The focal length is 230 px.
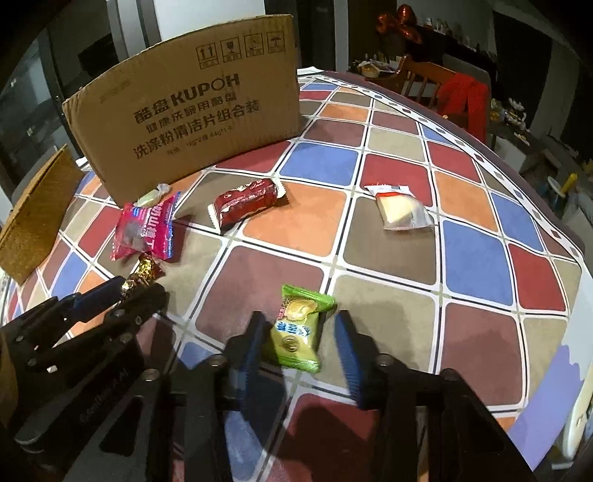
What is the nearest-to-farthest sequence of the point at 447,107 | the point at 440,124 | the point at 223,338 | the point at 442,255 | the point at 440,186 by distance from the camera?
the point at 223,338 → the point at 442,255 → the point at 440,186 → the point at 440,124 → the point at 447,107

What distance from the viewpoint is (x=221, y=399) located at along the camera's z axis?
64mm

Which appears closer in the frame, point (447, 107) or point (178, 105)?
point (178, 105)

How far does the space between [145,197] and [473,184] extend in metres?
0.353

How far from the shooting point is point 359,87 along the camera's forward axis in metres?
0.375

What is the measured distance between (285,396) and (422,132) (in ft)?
1.119

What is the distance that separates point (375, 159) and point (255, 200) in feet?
0.440

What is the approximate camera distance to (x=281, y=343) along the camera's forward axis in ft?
0.370

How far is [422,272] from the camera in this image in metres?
0.139

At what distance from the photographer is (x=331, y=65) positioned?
2.045 m

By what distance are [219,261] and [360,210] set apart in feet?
0.370

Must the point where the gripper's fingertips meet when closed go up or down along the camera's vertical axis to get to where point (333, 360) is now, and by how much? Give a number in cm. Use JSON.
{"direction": "down", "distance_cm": 2.1}

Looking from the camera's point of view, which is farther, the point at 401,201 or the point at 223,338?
the point at 401,201

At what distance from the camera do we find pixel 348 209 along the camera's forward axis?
0.174 metres

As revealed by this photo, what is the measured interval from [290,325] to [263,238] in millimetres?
72

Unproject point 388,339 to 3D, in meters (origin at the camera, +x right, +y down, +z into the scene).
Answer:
(0.051, 0.048, 0.118)

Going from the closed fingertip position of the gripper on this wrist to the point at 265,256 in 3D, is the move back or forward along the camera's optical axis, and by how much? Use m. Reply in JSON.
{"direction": "forward", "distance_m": 0.025}

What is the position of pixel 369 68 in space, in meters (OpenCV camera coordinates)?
(0.660, -1.780, 1.561)

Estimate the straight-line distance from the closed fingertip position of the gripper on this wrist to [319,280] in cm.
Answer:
2.7

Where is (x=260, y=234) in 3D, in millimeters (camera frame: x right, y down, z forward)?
(-29, -15, 166)

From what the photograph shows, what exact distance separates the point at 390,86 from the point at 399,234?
77.6 centimetres

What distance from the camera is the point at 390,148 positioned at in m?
0.227

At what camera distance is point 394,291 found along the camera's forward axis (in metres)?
0.134

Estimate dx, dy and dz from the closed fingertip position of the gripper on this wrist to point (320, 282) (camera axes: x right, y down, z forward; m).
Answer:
(0.012, -0.020, 0.012)

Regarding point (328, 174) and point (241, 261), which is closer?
point (241, 261)

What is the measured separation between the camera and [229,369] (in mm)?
75

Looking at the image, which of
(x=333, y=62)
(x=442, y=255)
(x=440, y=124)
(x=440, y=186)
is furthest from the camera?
(x=333, y=62)
